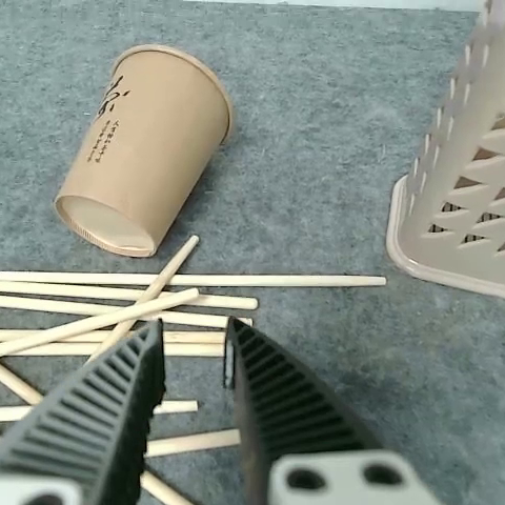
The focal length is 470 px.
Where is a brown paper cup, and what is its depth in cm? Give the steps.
Pixel: (164, 118)
Edge pixels: (106, 248), (190, 55)
Size in pixels = √((190 - 106)² + (248 - 55)²) = 210 px
Actual size ≈ 9.9 cm
Distance from the camera = focal length · actual size / size in pixels = 470 · 9.9 / 210 = 22.2 cm
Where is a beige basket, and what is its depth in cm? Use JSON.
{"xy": [470, 226], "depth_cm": 18.9}
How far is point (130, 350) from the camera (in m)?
0.112
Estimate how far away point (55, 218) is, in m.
0.257
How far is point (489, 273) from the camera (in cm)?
20.9
